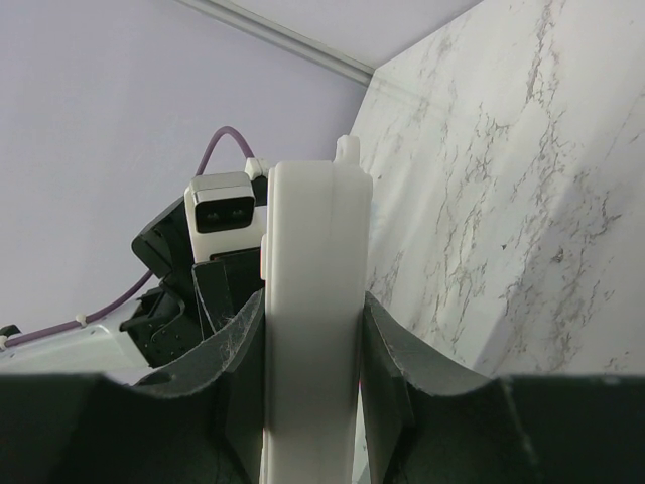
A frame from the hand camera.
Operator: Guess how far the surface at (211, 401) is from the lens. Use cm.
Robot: Somewhere near 6.3 cm.
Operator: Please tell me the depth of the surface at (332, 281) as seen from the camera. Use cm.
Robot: About 11.6 cm.
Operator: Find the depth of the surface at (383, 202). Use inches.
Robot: Maybe 16.1 in.
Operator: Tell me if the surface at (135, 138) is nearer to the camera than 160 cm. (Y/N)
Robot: Y
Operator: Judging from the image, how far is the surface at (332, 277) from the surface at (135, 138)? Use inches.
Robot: It comes to 28.5 in.
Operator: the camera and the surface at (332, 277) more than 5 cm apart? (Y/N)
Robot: Y
